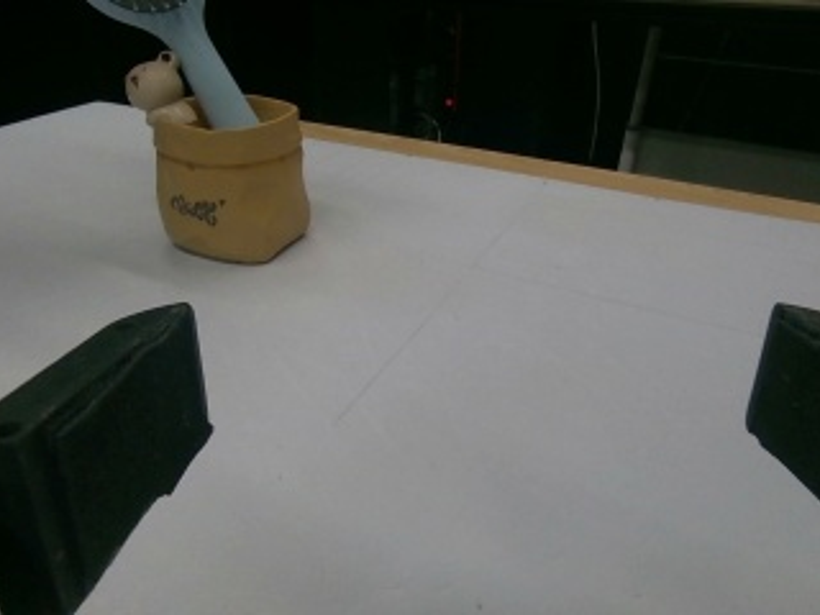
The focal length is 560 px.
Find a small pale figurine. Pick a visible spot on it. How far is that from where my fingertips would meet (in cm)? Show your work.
Where the fingertips would meet: at (473, 339), depth ≈ 11.2 cm
Small pale figurine: at (152, 80), depth ≈ 27.4 cm
Ahead = object depth - fingertip depth = 27.4 - 11.2 = 16.2 cm
Right of the fingertips ≈ -14.6 cm
Down from the fingertips ≈ -11.9 cm
Distance = √(ahead² + right² + down²) = √(16.2² + (-14.6)² + (-11.9)²) = 24.8 cm
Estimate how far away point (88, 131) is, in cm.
52.4
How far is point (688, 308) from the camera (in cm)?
27.6
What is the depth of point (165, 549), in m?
0.168
